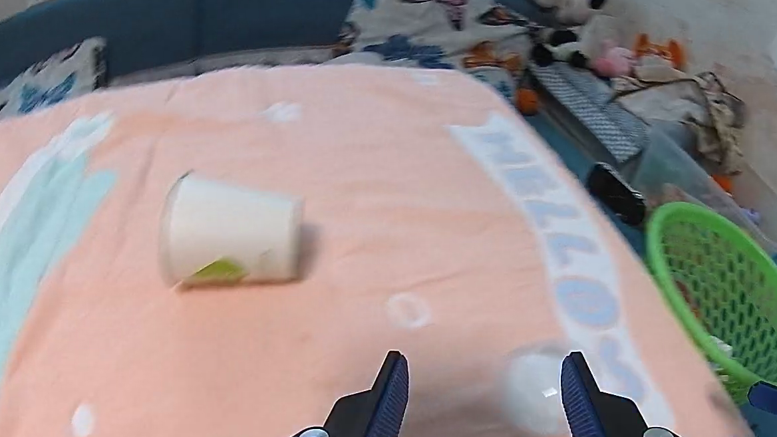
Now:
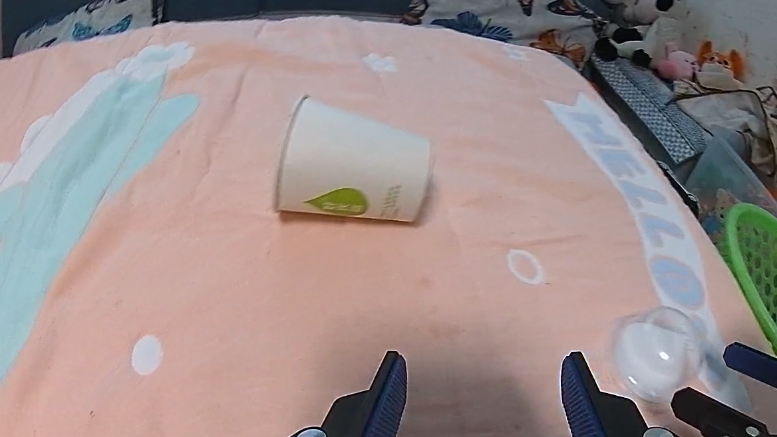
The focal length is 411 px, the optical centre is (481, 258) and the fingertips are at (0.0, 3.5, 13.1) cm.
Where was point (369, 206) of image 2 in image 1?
[249, 271]
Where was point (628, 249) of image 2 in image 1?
[528, 275]
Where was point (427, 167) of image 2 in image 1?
[293, 228]
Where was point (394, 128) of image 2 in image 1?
[261, 195]
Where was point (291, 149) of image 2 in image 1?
[172, 229]
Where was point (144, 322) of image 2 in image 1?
[80, 391]
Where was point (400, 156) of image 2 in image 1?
[265, 222]
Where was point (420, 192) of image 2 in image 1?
[290, 252]
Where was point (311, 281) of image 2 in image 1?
[208, 345]
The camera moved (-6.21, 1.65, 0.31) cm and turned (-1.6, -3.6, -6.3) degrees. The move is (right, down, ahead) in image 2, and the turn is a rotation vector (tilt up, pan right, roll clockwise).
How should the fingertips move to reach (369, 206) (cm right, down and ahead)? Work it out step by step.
Same point in image 1: (249, 271)
Lens distortion: too large to triangulate
Estimated depth ≈ 22.0 cm
Right of the camera ≈ -6.2 cm
Down from the camera ≈ -2.9 cm
Offset = (right, down, depth) - fingertips = (-6.2, -2.9, 22.0) - (0.0, 3.5, 13.1) = (-6.2, -6.4, 8.9) cm
Between the fingers? no
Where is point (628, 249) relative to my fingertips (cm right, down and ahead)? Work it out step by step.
Same point in image 1: (528, 275)
Lens distortion: too large to triangulate
Estimated depth ≈ 31.5 cm
Right of the camera ≈ 11.8 cm
Down from the camera ≈ -0.7 cm
Offset = (right, down, depth) - fingertips = (11.8, -0.7, 31.5) - (0.0, 3.5, 13.1) = (11.8, -4.2, 18.4) cm
Between the fingers? no
